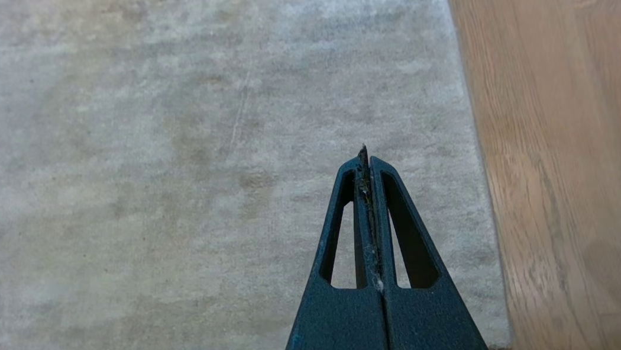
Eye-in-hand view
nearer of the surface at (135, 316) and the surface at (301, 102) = The surface at (135, 316).
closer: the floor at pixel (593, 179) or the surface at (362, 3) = The floor at pixel (593, 179).
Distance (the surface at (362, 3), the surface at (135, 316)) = 78 cm.
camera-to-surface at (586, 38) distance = 78 cm.
